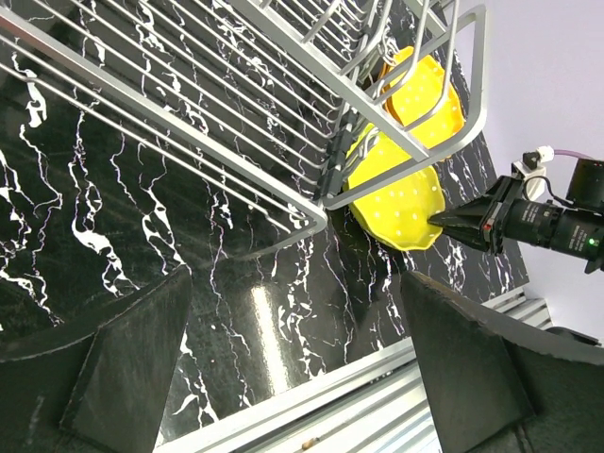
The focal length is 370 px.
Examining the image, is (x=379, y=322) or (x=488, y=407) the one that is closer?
(x=488, y=407)

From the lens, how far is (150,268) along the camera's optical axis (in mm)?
326

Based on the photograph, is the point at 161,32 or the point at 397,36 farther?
the point at 397,36

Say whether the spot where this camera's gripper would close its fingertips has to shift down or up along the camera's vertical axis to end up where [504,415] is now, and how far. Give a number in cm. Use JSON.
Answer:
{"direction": "down", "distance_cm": 1.9}

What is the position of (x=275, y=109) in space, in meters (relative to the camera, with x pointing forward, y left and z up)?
(0.462, 0.036, 0.152)

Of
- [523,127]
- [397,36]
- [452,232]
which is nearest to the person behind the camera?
[452,232]

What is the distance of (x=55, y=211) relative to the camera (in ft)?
0.959

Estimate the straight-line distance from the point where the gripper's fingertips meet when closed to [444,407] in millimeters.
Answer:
69

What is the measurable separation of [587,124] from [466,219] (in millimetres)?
399

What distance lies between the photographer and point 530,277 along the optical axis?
0.785m

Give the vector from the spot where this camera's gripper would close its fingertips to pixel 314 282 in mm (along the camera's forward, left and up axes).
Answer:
(282, -15, -42)

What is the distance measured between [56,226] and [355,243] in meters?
0.331

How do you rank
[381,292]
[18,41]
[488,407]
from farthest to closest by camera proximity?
[381,292], [18,41], [488,407]

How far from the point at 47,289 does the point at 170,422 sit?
5.71 inches

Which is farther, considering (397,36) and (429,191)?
(397,36)

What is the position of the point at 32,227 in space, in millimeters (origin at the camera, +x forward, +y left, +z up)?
(281, 209, 2)

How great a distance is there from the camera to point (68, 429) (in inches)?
2.75

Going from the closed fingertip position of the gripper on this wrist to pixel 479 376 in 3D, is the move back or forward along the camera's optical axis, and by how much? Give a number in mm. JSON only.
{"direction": "back", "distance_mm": 64}

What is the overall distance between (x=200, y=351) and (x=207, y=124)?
234 mm

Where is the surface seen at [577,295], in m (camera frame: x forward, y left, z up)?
(0.737, -0.555, -0.133)

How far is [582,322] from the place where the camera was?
28.94 inches

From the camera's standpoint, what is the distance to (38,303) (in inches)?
10.69

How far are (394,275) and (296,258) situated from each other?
166mm

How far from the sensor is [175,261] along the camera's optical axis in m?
0.340

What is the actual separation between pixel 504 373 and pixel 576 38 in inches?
34.43

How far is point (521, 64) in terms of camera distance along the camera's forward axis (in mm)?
765

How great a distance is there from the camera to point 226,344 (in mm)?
349
